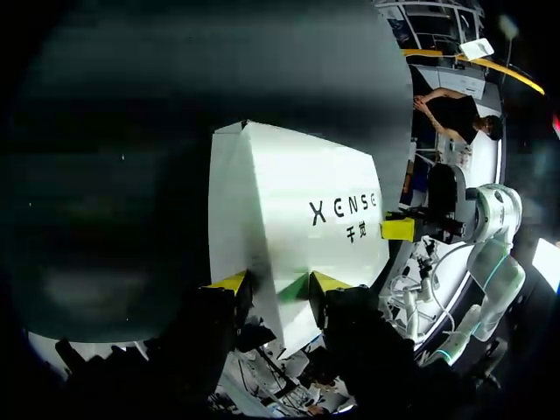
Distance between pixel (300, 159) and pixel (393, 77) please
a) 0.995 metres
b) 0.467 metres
b)
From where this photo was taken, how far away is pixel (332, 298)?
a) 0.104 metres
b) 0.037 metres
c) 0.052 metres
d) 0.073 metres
d)
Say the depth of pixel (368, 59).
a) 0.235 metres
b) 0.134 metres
a)
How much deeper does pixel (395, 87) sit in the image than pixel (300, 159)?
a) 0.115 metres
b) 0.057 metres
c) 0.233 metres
c)
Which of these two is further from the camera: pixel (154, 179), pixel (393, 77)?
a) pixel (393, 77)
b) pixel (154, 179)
a)
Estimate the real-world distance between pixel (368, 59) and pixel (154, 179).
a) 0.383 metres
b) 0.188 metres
a)
